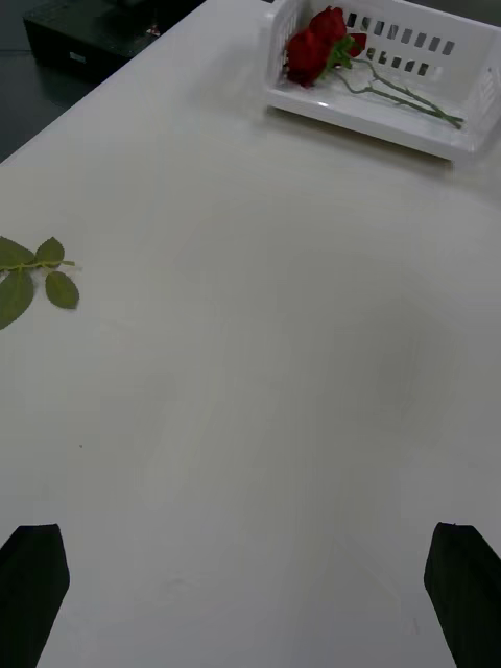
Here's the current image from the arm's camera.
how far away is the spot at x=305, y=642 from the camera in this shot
0.275 meters
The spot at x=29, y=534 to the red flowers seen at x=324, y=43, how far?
0.781 meters
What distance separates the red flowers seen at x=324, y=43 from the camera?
0.653 meters
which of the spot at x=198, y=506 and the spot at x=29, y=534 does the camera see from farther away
The spot at x=198, y=506
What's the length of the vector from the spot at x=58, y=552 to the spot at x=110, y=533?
0.219 meters
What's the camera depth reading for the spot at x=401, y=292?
0.463 meters
